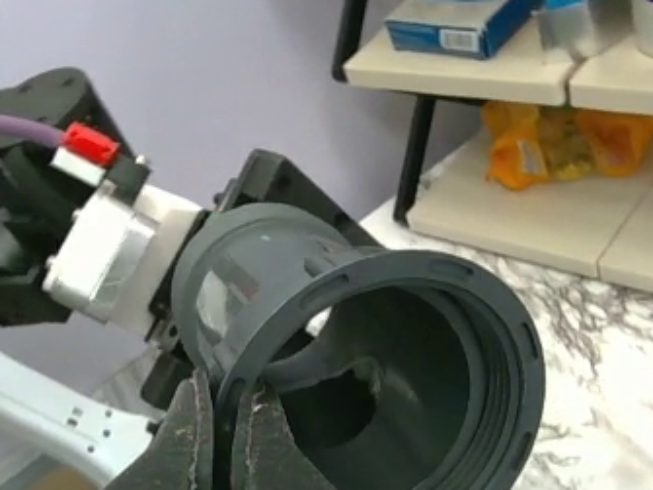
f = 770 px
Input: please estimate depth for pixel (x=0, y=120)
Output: The camera is separated from pixel (x=0, y=120) by 32.4 cm.
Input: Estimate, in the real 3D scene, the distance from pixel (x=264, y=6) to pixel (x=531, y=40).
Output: As the crow flies, pixel (x=264, y=6) to pixel (x=531, y=40) is 28.5 cm.
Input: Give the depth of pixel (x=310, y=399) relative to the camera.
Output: Looking through the camera, pixel (x=310, y=399) is about 16.9 cm away.
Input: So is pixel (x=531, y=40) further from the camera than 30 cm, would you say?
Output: Yes.
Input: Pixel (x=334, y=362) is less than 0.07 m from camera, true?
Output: No.
